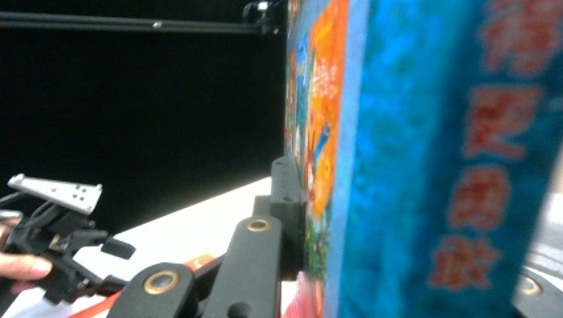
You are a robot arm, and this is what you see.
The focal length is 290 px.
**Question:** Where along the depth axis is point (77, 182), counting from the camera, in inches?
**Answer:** approx. 41.9 inches

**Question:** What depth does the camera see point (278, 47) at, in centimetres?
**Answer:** approx. 153.9 centimetres

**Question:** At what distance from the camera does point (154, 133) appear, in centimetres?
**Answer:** approx. 121.6 centimetres

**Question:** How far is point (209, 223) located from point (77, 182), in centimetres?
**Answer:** approx. 85.0 centimetres

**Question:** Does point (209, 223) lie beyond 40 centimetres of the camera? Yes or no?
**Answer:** yes

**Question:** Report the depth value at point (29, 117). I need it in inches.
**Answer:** approx. 37.0 inches

